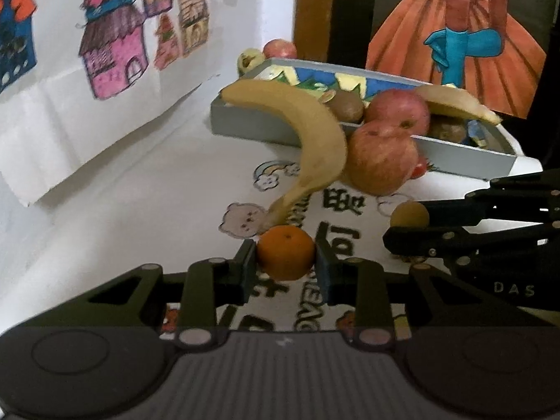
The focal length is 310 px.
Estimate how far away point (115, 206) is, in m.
0.22
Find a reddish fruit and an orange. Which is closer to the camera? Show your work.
Reddish fruit: at (276, 47), depth ≈ 55.6 cm
Orange: at (285, 251), depth ≈ 14.0 cm
Compare the depths: 14.0 < 55.6
Closer to the camera: orange
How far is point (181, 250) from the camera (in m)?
0.20
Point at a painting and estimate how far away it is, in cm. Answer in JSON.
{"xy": [113, 53], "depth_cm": 21.3}
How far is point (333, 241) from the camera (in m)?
0.21
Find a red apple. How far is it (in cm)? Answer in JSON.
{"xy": [405, 109], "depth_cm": 28.6}
